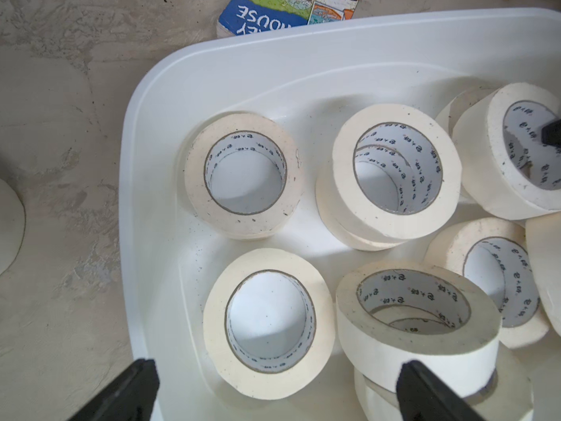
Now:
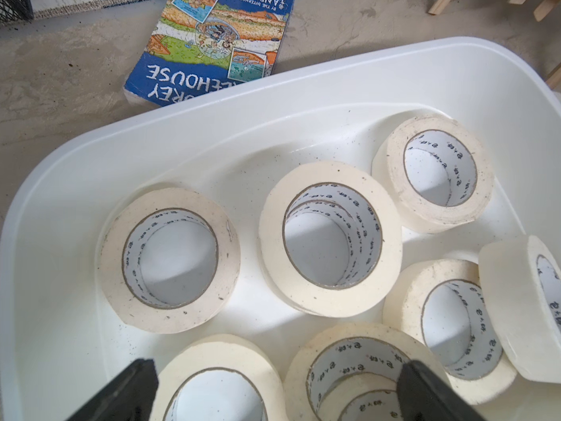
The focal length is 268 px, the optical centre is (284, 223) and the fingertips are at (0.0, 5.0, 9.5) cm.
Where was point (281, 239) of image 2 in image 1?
[352, 164]
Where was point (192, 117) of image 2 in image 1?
[283, 45]
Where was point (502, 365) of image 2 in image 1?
[536, 319]
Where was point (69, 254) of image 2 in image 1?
[163, 153]
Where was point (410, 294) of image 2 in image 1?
[455, 242]
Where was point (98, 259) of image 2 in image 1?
[184, 163]
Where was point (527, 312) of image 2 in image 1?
out of view
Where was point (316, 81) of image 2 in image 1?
[398, 30]
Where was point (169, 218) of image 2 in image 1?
[242, 143]
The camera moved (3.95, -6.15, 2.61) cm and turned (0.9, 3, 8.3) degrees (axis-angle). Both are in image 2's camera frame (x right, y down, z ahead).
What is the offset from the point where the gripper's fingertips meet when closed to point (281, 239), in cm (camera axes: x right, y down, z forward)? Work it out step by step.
In image 1: (352, 164)
Lens distortion: small
Without the rotation = (352, 164) rotated by (-0.9, -3, -8.3) degrees = (328, 161)
Parallax in y = 161 - 239 = -78 px
Pixels from centre = 161 - 223 = -62 px
Depth = (focal length · move down - pixels from centre · move ahead) / parallax = (268 · (-6.15) - (-62) · 2.61) / (-78) = (-1648.2 - (-161.82)) / (-78) = -1486.38 / (-78) = 19.1 cm
Right of the camera = (x - centre x) · depth / focal length = (281 - 284) · 19.1 / 268 = -0.2 cm
Down from the camera = (y - centre y) · depth / focal length = (239 - 223) · 19.1 / 268 = 1.1 cm
Offset = (right, down, depth) - fingertips = (-0.2, 1.1, 19.1) - (0.0, 5.0, 9.5) = (-0.2, -3.9, 9.6) cm
Between the fingers? no
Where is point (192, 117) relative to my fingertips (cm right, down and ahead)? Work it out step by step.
In image 1: (283, 45)
Lens distortion: small, but non-square pixels can throw off triangulation
Estimated depth ≈ 20.9 cm
Right of the camera ≈ -7.2 cm
Down from the camera ≈ -7.7 cm
Offset = (right, down, depth) - fingertips = (-7.2, -7.7, 20.9) - (0.0, 5.0, 9.5) = (-7.2, -12.7, 11.4) cm
Between the fingers? no
